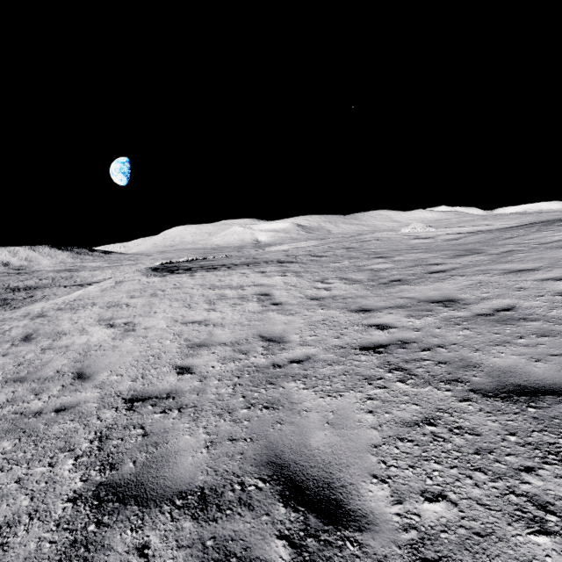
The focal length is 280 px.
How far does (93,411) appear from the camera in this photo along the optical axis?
4535 millimetres

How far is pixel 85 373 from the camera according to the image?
20.3 ft

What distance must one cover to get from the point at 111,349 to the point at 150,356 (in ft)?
5.86

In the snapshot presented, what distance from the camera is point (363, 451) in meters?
2.69

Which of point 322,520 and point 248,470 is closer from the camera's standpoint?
point 322,520

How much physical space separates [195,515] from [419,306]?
6.09 m

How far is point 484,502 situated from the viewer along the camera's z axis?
6.49 feet

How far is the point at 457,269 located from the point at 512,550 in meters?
8.88

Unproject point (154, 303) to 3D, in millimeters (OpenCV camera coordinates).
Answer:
(-5224, 928, 11648)

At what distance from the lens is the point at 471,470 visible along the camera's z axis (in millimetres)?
2242

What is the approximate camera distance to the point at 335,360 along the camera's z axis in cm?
483

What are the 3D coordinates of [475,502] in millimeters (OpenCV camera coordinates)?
(1380, 1573, 1993)

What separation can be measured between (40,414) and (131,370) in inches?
61.0

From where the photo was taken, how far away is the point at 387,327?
581cm

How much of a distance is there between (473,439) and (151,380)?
5102mm

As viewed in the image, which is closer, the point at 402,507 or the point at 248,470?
the point at 402,507

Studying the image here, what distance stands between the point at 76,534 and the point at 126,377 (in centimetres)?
362

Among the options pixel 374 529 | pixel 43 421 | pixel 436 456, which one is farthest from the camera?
pixel 43 421

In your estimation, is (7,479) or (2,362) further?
(2,362)

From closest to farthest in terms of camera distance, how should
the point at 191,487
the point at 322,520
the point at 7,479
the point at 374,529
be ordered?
1. the point at 374,529
2. the point at 322,520
3. the point at 191,487
4. the point at 7,479

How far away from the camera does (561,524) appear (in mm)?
1745

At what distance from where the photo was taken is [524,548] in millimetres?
1673

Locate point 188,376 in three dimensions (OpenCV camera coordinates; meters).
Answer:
(-1.75, 1.80, 5.32)
